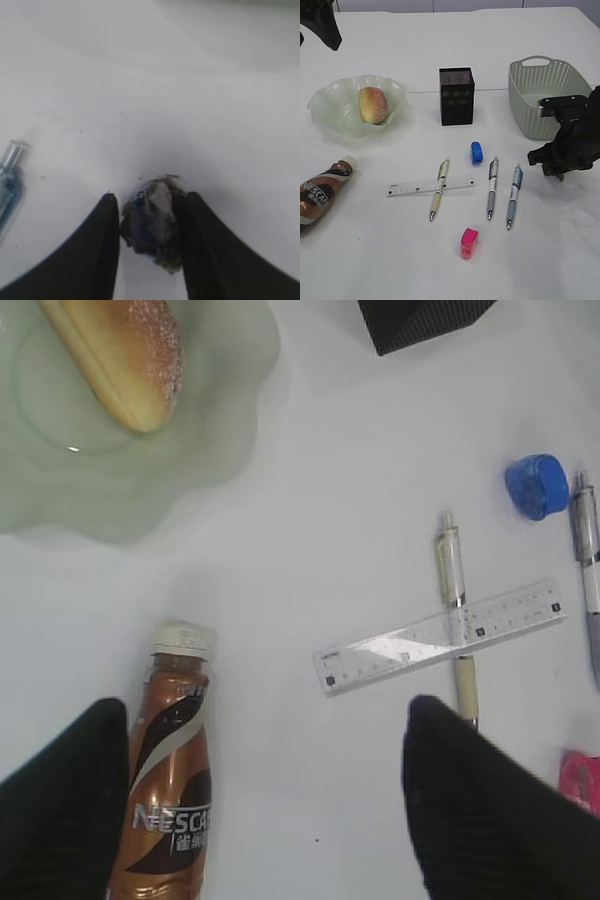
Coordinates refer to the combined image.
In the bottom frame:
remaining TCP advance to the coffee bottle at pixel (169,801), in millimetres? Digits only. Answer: 157
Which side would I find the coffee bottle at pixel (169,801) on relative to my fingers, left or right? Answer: left
